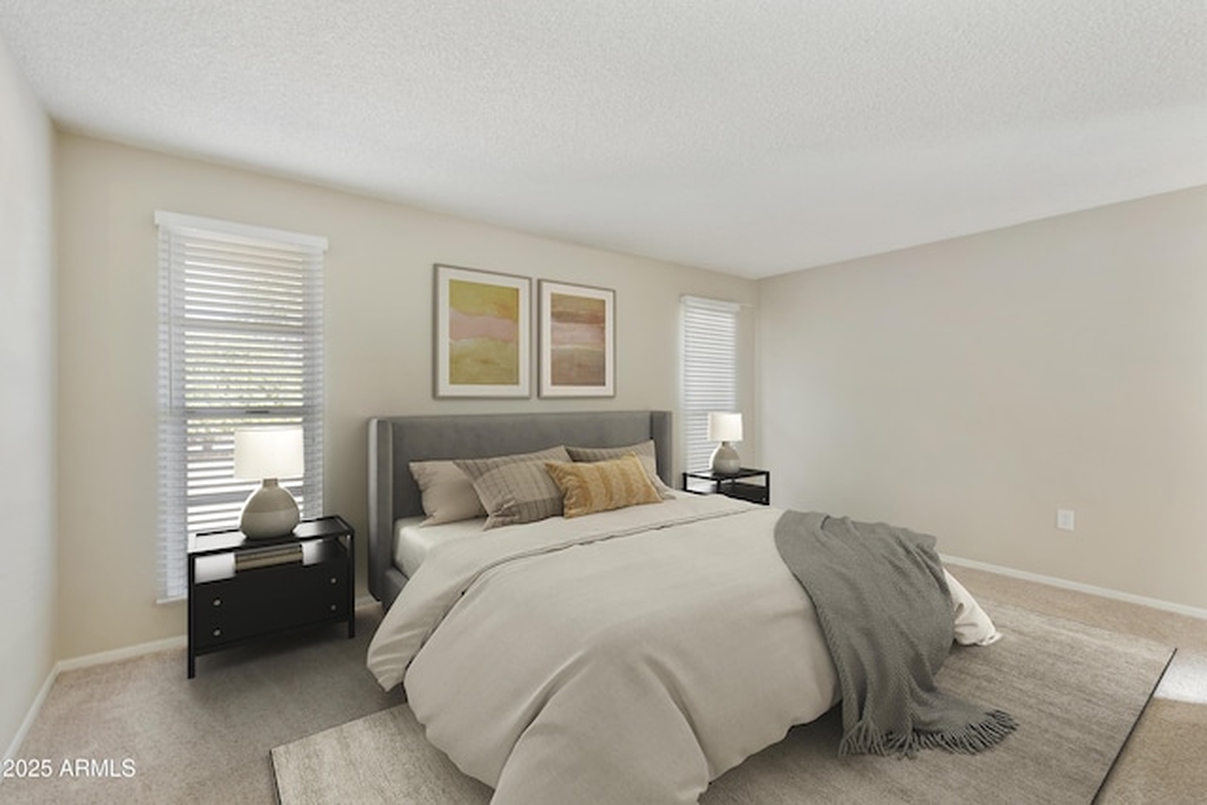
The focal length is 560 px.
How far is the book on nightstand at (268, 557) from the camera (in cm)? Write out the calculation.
Edge pixels: (234, 562), (303, 551)
Actual span ≈ 33.9 cm
Span in pixels = √((303 - 234)² + (562 - 551)²) = 70 px
Depth = focal length × actual span / span in pixels = 560 × 33.9 / 70 = 271.2 cm
